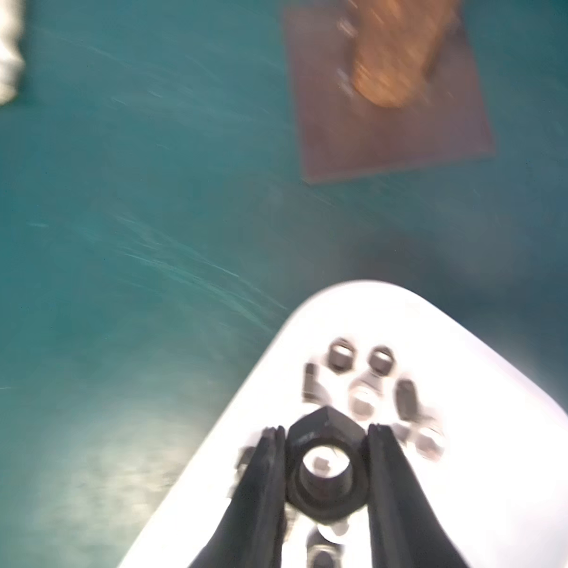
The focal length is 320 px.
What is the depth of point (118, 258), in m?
0.23
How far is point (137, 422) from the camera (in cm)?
21.3
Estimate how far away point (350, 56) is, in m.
0.25
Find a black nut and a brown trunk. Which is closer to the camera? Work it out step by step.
Black nut: pixel (328, 500), depth ≈ 8.5 cm
Brown trunk: pixel (400, 26), depth ≈ 17.0 cm
Compare the depths: 8.5 < 17.0
Closer to the camera: black nut
